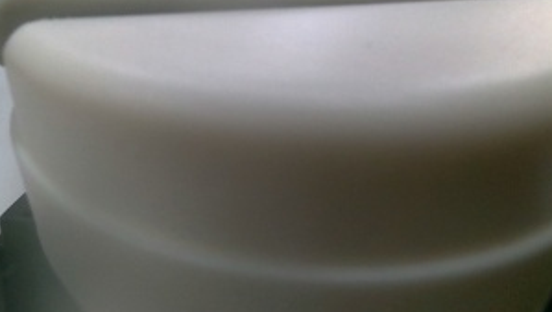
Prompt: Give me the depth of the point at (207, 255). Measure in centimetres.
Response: 5.6

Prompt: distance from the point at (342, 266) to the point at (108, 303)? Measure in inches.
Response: 1.5

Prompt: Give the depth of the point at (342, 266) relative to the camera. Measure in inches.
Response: 2.3

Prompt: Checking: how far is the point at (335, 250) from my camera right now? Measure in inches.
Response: 2.3

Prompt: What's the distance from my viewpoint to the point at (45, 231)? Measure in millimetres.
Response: 67

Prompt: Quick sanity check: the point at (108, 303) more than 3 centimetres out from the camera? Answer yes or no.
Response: yes

